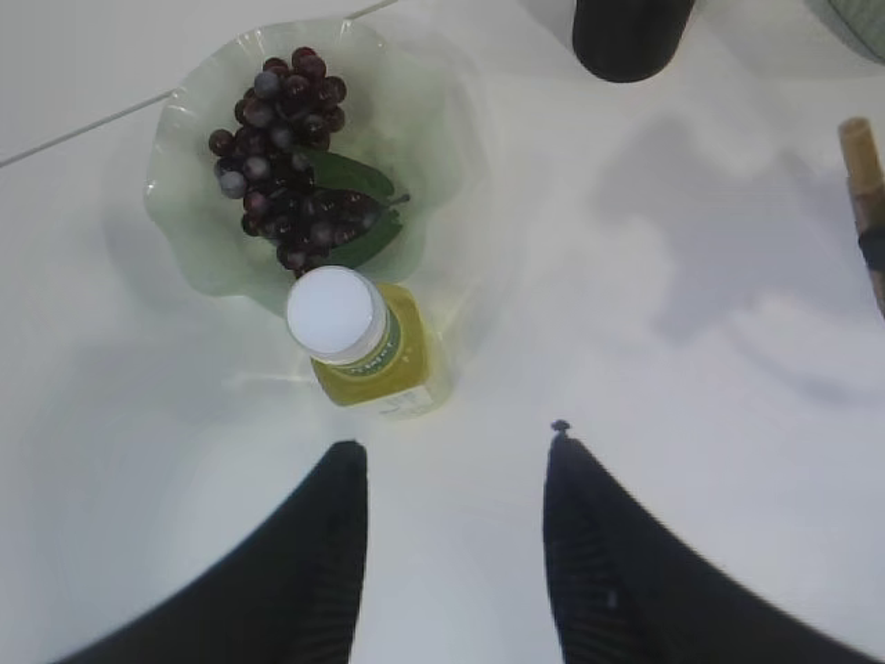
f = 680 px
Does a 6 cm opening suffice to grasp the white cap at (336, 311) across its width? Return a boolean.
True

Estimate how far from the lens the white cap at (336, 311) is. In centimetres, please.
Estimated at 28.4 cm.

What's the as-the-crow-flies distance from the white cap at (336, 311) to the bottle at (374, 352), in centimetres?
My estimate is 2.9 cm.

